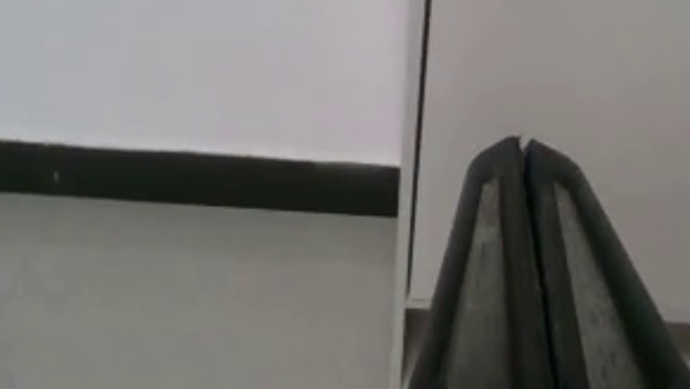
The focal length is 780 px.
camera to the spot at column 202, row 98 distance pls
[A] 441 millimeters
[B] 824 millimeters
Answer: [B] 824 millimeters
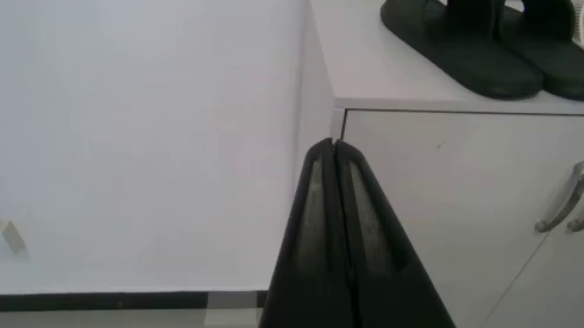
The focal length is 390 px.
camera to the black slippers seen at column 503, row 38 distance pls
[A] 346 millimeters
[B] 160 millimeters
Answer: [A] 346 millimeters
